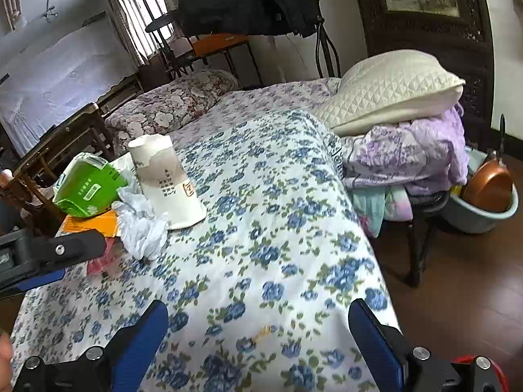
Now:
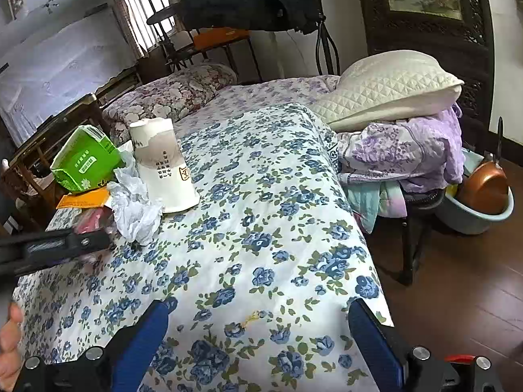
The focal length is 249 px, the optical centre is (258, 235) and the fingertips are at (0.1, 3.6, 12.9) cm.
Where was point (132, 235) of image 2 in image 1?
[139, 252]
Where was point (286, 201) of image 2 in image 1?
[294, 213]
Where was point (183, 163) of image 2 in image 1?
[186, 178]
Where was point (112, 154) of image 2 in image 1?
[116, 181]
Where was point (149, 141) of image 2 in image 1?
[150, 160]
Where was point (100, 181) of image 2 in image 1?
[107, 206]
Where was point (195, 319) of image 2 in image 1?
[206, 334]
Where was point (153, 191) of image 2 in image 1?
[158, 208]
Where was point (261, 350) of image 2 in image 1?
[273, 364]
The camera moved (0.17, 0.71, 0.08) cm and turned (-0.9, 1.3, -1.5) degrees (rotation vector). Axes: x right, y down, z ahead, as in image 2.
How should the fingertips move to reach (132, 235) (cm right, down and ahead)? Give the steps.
In image 1: (139, 252)
Lens distortion: large, but it mostly cancels out here
Corrected for the turn = (139, 252) rotated by (0.9, -1.3, 1.5) degrees = (132, 245)
Disparity in y = 245 - 235 = 10 px
Pixels from centre = 245 - 235 = 10 px
Depth = (focal length × move down - pixels from centre × move ahead) / disparity = (249 × 0.71 - 10 × 0.08) / 10 = (176.79 - 0.8) / 10 = 175.99 / 10 = 17.6 cm
Right of the camera ≈ -9.9 cm
Down from the camera ≈ -0.1 cm
Offset = (right, down, depth) - fingertips = (-9.9, -0.1, 17.6) - (0.1, 3.6, 12.9) = (-10.0, -3.7, 4.7) cm
Between the fingers? no
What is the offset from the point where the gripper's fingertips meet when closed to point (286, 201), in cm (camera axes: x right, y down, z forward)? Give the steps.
In image 1: (294, 213)
Lens distortion: small
Corrected for the turn = (294, 213) rotated by (0.9, -1.3, 1.5) degrees = (289, 210)
Disparity in y = 210 - 201 = 9 px, too small to triangulate
Depth ≈ 19.3 cm
Right of the camera = (x - centre x) × depth / focal length = (286 - 258) × 19.3 / 249 = 2.2 cm
Down from the camera = (y - centre y) × depth / focal length = (201 - 235) × 19.3 / 249 = -2.6 cm
Offset = (right, down, depth) - fingertips = (2.2, -2.6, 19.3) - (0.1, 3.6, 12.9) = (2.1, -6.2, 6.4) cm
Between the fingers? no
